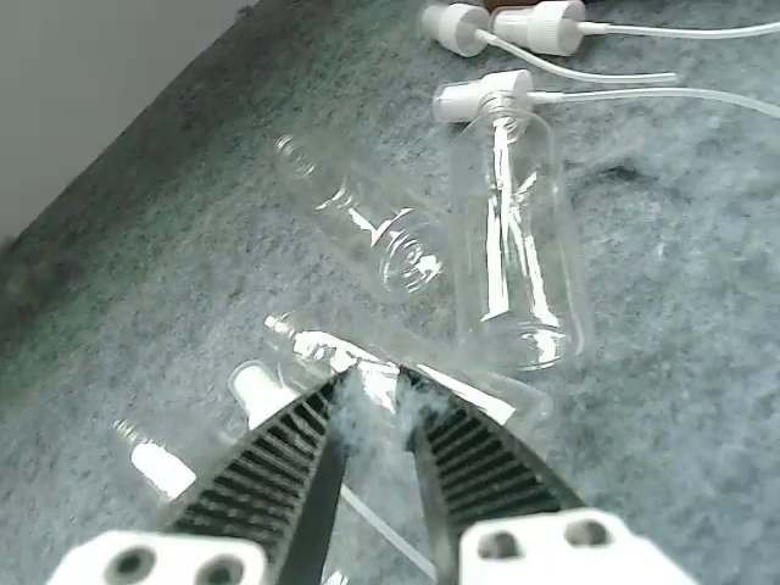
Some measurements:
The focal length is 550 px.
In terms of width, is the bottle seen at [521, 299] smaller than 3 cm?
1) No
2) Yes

1

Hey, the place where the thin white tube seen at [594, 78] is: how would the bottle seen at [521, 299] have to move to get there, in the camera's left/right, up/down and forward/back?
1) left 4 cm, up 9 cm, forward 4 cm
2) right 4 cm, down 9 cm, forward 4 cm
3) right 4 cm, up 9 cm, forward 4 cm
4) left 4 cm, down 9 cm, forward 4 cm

3

